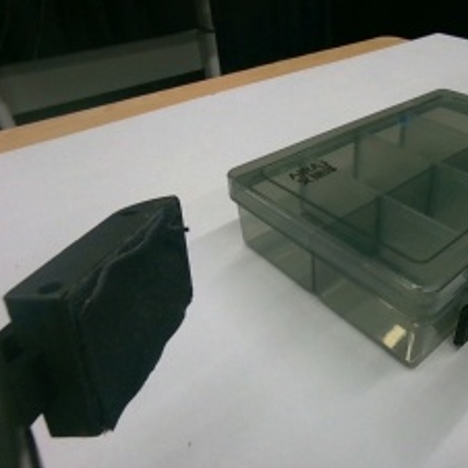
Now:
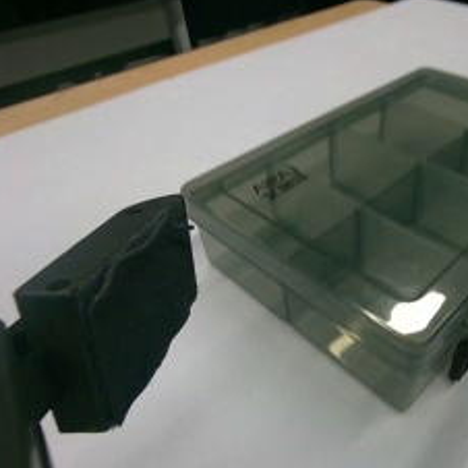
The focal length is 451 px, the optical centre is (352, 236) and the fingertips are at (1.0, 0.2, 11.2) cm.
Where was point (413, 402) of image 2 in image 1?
[421, 361]
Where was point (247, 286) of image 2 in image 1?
[278, 263]
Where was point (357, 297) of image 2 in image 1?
[375, 256]
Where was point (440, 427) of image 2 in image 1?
[444, 382]
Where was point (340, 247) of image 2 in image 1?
[363, 222]
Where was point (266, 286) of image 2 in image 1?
[296, 260]
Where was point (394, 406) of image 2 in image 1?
[404, 363]
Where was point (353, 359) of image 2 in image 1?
[369, 319]
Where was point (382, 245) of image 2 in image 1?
[398, 223]
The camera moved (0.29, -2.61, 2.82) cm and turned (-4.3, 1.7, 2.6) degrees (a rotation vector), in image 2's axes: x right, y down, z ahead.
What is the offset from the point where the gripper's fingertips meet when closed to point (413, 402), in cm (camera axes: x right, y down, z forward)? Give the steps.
In image 1: (421, 361)
Lens distortion: small
Without the rotation = (421, 361) rotated by (4.3, -1.7, -2.6) degrees = (411, 322)
Disparity in y = 322 - 402 = -80 px
Pixels from centre = 322 - 236 = 86 px
Depth = (focal length * move down - pixels from centre * move ahead) / disparity = (451 * (-2.61) - 86 * 2.82) / (-80) = (-1177.11 - 242.52) / (-80) = -1419.63 / (-80) = 17.7 cm
Right of the camera = (x - centre x) * depth / focal length = (413 - 352) * 17.7 / 451 = 2.4 cm
Down from the camera = (y - centre y) * depth / focal length = (402 - 236) * 17.7 / 451 = 6.5 cm
From the fingertips = (right, down, depth) - fingertips = (2.4, 6.5, 17.7) - (1.0, 0.2, 11.2) = (1.4, 6.3, 6.5) cm
Between the fingers? no
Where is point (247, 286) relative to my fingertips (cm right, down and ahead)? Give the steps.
In image 1: (278, 263)
Lens distortion: small
Without the rotation = (278, 263) rotated by (4.3, -1.7, -2.6) degrees = (265, 233)
Disparity in y = 233 - 286 = -53 px
Pixels from centre = 233 - 236 = -3 px
Depth = (focal length * move down - pixels from centre * move ahead) / disparity = (451 * (-2.61) - (-3) * 2.82) / (-53) = (-1177.11 - (-8.46)) / (-53) = -1168.65 / (-53) = 22.1 cm
Right of the camera = (x - centre x) * depth / focal length = (247 - 352) * 22.1 / 451 = -5.1 cm
Down from the camera = (y - centre y) * depth / focal length = (286 - 236) * 22.1 / 451 = 2.5 cm
From the fingertips = (right, down, depth) - fingertips = (-5.1, 2.5, 22.1) - (1.0, 0.2, 11.2) = (-6.1, 2.3, 10.9) cm
Between the fingers? no
